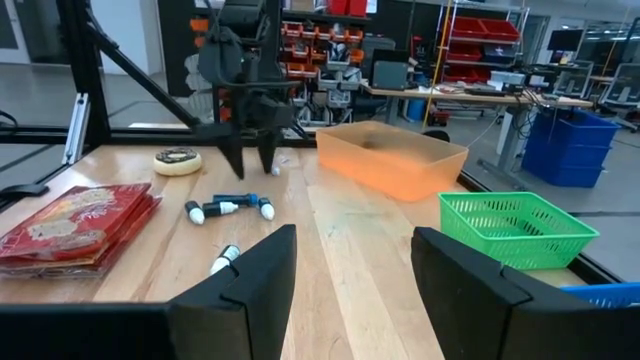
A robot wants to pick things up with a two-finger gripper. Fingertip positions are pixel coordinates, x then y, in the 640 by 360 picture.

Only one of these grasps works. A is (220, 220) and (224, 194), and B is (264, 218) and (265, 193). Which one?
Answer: A

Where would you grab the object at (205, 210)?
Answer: [[247, 208], [282, 208]]

